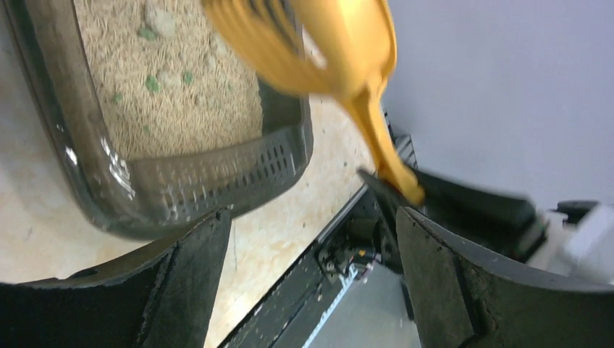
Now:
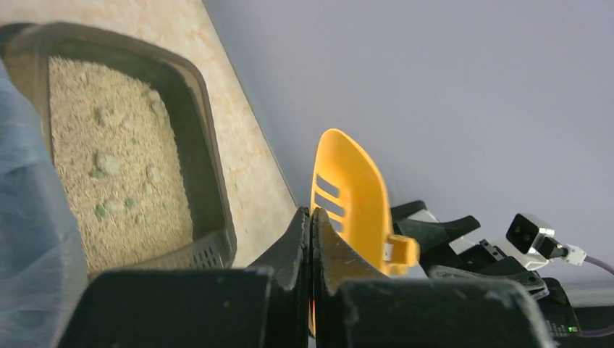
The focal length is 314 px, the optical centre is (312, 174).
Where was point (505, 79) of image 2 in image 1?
out of view
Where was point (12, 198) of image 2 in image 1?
moved
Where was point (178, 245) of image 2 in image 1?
[244, 138]
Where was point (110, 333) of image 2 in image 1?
on the gripper
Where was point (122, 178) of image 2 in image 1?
[178, 44]
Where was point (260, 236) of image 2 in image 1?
[338, 139]
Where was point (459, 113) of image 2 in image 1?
out of view
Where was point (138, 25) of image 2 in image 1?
out of view
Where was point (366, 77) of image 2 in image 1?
out of view
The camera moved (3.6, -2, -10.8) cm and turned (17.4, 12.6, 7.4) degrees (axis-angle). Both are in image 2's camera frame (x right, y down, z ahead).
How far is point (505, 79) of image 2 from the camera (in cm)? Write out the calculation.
In image 1: out of view, so can't triangulate
Depth by eye ≈ 61.3 cm
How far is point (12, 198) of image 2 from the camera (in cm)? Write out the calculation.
In image 1: it moved, so can't triangulate
Depth by eye ≈ 10.1 cm
